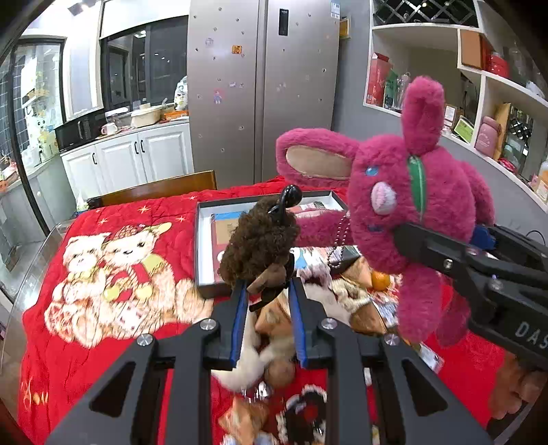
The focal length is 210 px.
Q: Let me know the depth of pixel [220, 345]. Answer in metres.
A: I'd estimate 0.071 metres.
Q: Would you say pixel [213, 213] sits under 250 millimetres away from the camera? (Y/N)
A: N
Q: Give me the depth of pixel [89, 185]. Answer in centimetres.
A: Its depth is about 139.8 centimetres.
